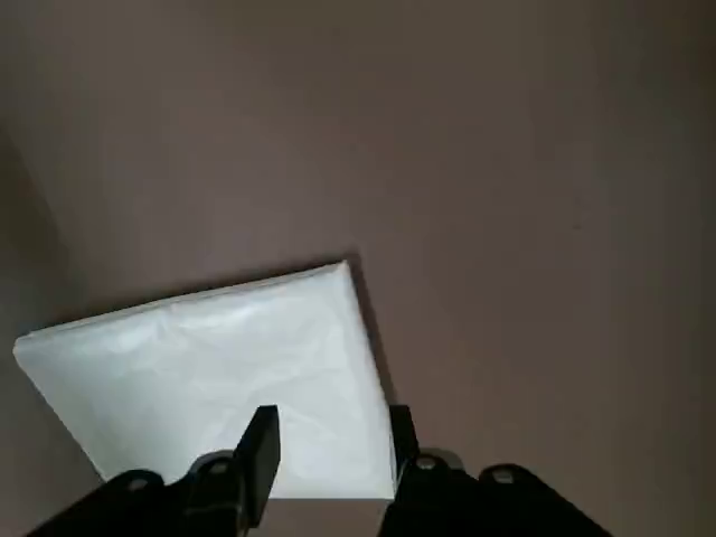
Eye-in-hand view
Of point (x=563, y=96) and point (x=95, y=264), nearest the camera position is point (x=563, y=96).
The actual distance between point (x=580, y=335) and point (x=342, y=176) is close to 23.9 centimetres.
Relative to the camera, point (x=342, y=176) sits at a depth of 34.8 centimetres.
